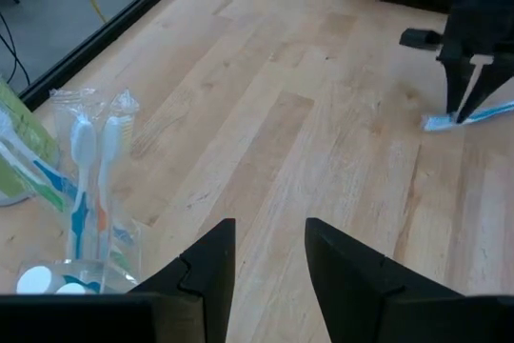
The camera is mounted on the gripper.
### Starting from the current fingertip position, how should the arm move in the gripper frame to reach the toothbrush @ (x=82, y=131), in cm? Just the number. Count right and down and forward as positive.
[-10, -2, +8]

